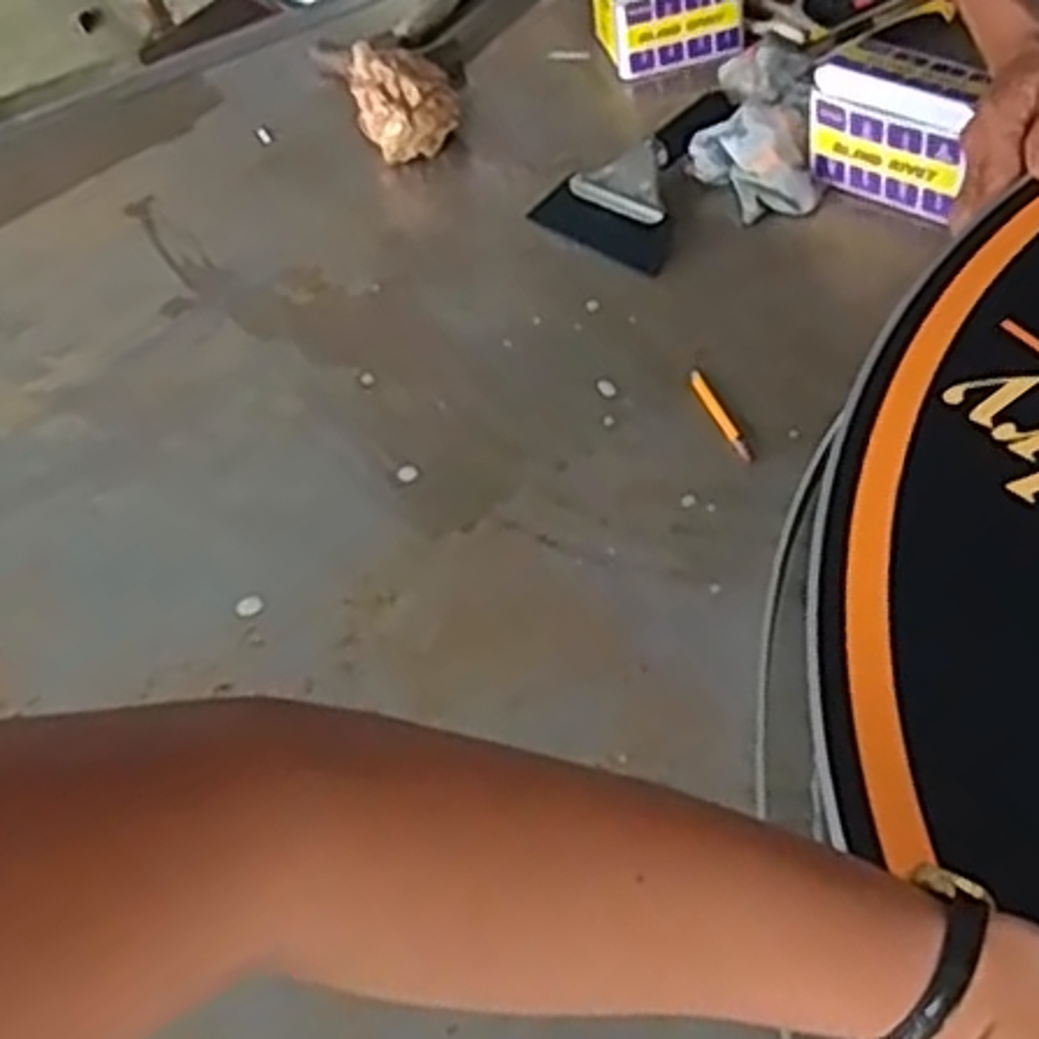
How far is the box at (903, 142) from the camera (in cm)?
97.4
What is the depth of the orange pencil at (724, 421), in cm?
85.4
